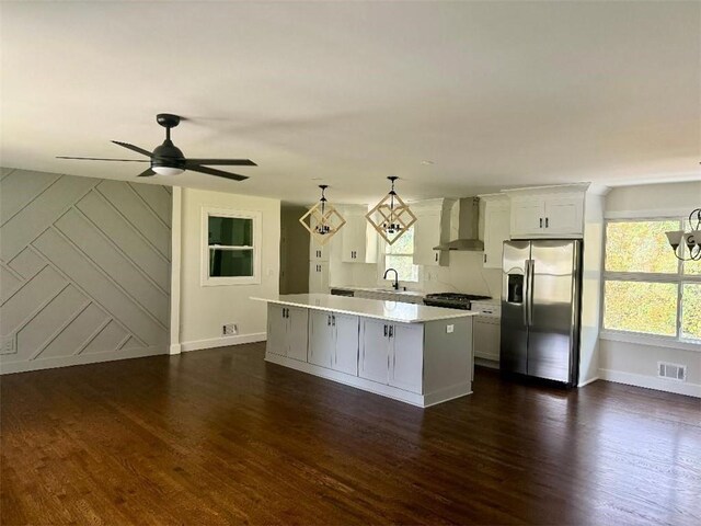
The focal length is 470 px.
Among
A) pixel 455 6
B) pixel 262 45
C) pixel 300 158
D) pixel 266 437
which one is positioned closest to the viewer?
pixel 455 6

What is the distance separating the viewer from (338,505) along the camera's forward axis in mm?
2785

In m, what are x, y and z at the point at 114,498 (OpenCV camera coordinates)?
(-1.41, 1.41, 2.83)

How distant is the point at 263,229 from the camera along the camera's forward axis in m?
7.84

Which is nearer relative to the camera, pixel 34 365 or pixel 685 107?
pixel 685 107

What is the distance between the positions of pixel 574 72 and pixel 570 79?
0.08 metres

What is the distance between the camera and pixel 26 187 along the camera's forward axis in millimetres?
5590

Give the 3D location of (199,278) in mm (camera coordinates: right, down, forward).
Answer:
(-2264, 239, 7109)

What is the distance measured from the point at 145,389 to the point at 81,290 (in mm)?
1885

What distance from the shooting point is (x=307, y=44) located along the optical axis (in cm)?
203

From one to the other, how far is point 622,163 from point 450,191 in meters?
2.42

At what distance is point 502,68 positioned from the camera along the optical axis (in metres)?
2.24

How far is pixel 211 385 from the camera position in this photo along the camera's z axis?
17.2 ft

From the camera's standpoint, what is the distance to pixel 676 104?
268 cm

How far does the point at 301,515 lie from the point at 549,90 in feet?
8.87

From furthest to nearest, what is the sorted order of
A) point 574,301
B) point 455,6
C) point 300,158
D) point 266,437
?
point 574,301
point 300,158
point 266,437
point 455,6

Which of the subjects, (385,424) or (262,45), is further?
(385,424)

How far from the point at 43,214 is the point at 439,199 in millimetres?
5377

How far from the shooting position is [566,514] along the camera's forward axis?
8.97 feet

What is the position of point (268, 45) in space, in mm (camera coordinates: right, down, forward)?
(-355, -945, 2055)

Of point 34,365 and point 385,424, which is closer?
point 385,424

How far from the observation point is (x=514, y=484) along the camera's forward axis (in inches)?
121

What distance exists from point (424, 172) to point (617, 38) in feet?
10.5
